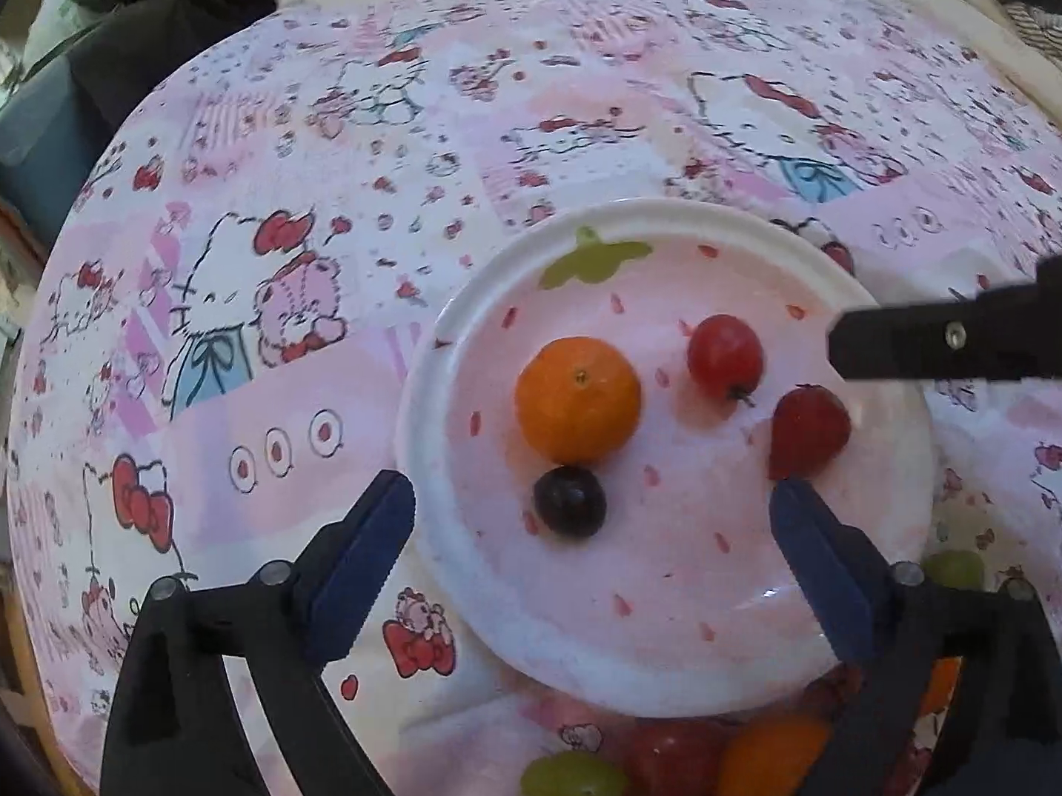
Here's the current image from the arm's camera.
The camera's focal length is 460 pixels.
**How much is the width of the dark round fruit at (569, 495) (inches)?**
approx. 0.9 in

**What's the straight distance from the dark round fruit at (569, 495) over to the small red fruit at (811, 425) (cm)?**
approx. 8.8 cm

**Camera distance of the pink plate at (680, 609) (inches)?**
approx. 5.2 in

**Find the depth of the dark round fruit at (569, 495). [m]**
approx. 0.143 m

